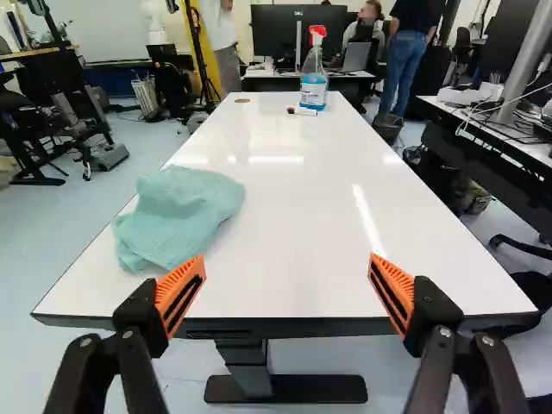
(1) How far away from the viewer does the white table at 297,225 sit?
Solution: about 32.6 cm
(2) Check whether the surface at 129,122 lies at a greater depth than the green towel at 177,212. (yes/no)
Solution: yes
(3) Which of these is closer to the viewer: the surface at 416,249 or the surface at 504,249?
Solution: the surface at 416,249
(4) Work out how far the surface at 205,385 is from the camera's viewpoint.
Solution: about 72.2 cm
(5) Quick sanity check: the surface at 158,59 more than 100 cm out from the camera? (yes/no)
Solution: yes
